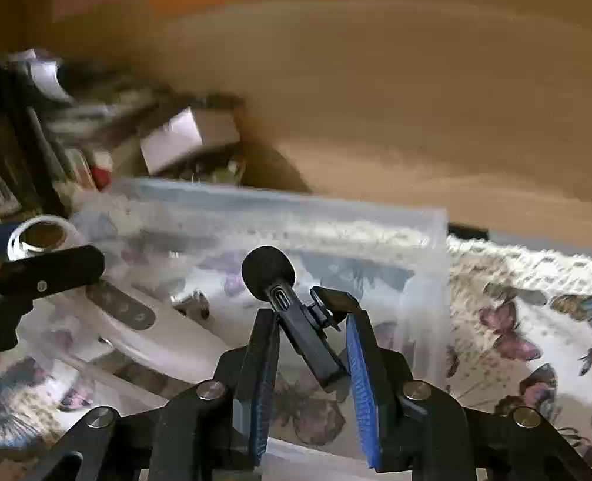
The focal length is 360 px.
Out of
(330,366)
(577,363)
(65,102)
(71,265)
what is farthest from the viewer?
(65,102)

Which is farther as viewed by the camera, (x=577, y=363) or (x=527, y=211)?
(x=527, y=211)

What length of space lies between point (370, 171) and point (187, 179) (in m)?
0.17

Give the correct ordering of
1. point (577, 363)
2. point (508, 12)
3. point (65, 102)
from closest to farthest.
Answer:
point (577, 363) < point (508, 12) < point (65, 102)

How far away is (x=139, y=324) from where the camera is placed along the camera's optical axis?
0.490 ft

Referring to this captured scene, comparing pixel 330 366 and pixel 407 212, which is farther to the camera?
pixel 407 212

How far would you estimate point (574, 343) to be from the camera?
0.641ft

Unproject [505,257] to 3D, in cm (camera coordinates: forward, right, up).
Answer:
(26.2, 17.1, -1.5)

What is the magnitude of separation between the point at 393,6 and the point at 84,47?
36.4cm

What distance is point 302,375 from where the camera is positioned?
21.0cm

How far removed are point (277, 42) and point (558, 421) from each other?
363 millimetres

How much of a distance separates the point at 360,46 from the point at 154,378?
0.30m

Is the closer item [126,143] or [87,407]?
[87,407]

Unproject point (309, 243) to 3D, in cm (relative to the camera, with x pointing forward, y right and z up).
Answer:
(30.4, 1.1, -0.3)

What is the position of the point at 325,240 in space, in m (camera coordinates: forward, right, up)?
(0.304, 0.024, 0.000)

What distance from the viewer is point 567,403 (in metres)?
0.16

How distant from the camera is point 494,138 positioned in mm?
275

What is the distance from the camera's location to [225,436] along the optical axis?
0.07 m

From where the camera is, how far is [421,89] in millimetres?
276

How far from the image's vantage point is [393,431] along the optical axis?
0.07 metres

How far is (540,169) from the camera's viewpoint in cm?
27.2

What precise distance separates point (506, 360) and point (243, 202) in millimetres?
214

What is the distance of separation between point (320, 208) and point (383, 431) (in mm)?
189
